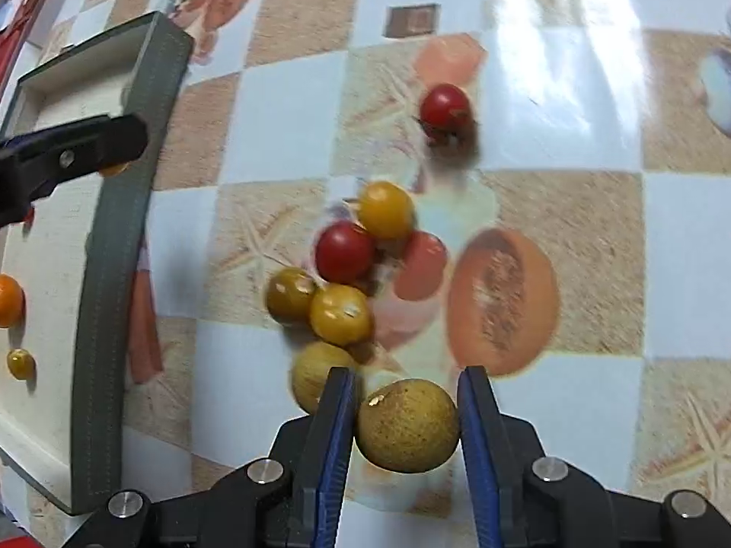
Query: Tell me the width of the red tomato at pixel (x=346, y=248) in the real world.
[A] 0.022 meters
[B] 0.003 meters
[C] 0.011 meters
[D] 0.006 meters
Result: A
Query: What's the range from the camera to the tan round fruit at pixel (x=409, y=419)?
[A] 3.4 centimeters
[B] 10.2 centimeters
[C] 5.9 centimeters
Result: B
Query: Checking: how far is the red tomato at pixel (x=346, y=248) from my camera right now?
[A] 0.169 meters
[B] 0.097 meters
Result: A
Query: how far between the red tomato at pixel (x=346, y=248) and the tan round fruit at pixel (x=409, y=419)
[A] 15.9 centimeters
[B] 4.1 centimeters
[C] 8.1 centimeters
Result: C
